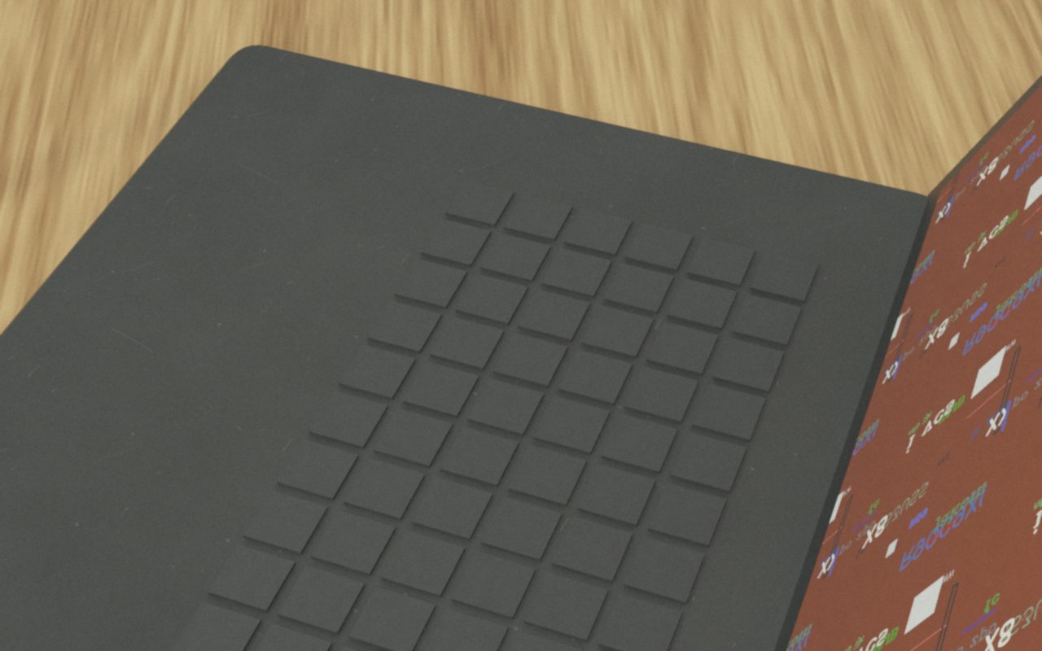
pixel <234, 69> depth from viewpoint (cm)	60.6
pixel <242, 369> depth (from camera) (cm)	50.7
range to pixel <229, 325> (cm)	51.9
viewer distance to pixel <308, 264> (cm)	53.7
camera-to-pixel <293, 393> distance (cm)	50.0
distance camera to pixel <740, 333> (cm)	51.4
depth to pixel <89, 495> (cm)	47.5
